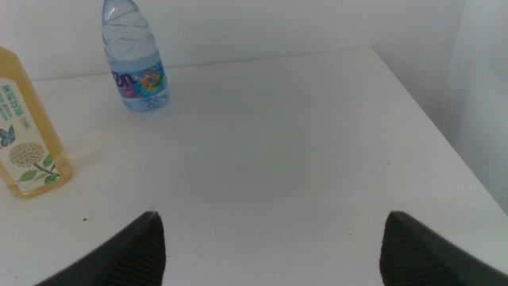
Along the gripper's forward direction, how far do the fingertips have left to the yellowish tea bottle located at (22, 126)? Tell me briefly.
21.6 centimetres from the fingertips.
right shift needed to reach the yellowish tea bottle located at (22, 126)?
No
